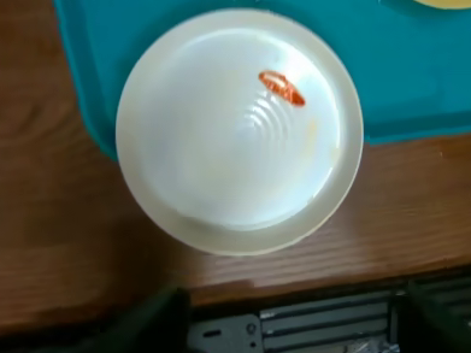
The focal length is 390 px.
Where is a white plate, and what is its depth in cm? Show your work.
Pixel: (239, 128)
Edges: (116, 132), (363, 132)
Span in the image = 363 − 116 = 247 px
Real span ≈ 18.9 cm
Distance = focal length × real span ÷ span in the image = 390 × 18.9 ÷ 247 = 29.8 cm
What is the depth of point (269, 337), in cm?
37.5
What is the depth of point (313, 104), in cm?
31.5
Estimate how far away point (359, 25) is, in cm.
31.4
